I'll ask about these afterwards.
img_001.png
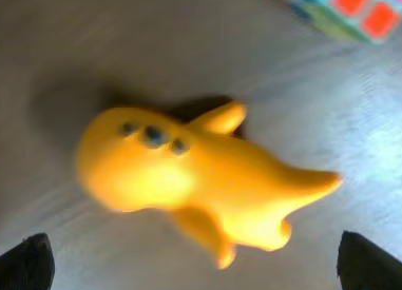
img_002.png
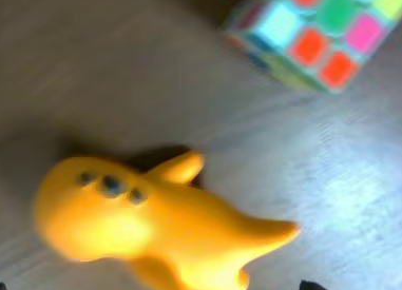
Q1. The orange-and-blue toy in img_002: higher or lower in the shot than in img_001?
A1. lower

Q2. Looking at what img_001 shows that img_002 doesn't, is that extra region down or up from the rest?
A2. down

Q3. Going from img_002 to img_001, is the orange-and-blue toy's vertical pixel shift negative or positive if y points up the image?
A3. positive

